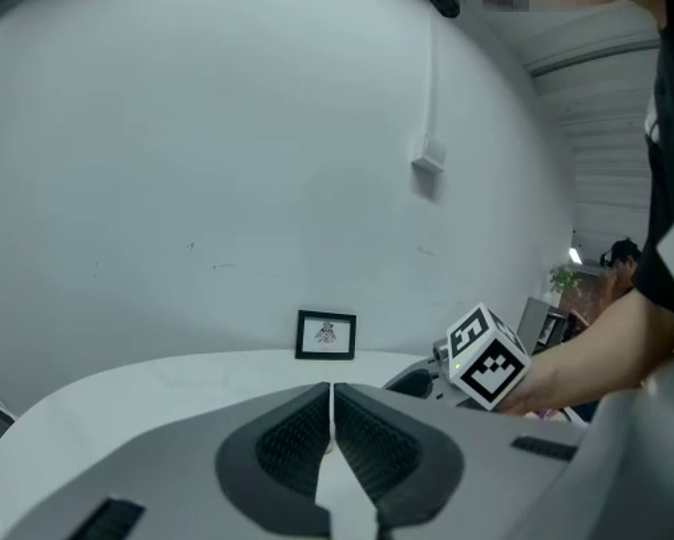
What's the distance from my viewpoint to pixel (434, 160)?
48.2 cm
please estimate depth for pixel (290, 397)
8.4 cm
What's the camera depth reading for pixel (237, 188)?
38.2 cm
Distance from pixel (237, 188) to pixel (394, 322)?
53.2 cm
